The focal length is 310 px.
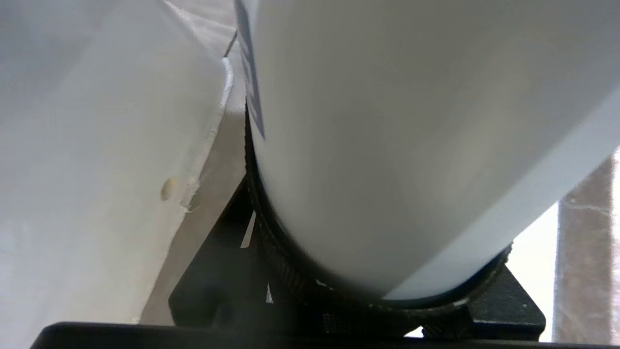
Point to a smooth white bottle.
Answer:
(387, 145)

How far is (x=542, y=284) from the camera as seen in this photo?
0.225 meters

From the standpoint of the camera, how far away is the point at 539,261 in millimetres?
230

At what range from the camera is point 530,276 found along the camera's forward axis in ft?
0.742
